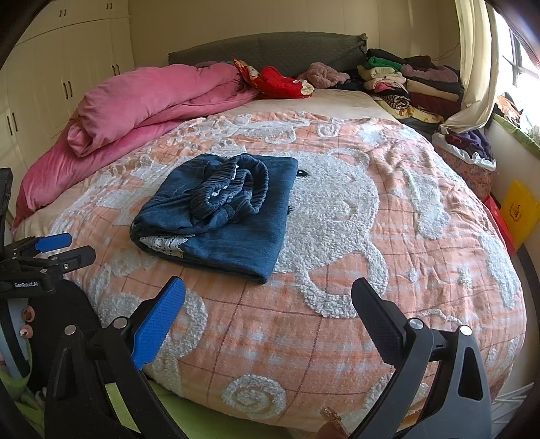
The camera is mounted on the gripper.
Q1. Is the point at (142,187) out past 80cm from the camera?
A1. No.

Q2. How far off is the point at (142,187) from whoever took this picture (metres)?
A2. Close to 0.370m.

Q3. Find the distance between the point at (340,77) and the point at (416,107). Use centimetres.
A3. approx 66.7cm

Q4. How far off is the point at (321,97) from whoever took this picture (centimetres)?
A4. I'd say 100.8cm.

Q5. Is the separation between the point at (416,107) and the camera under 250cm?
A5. Yes.

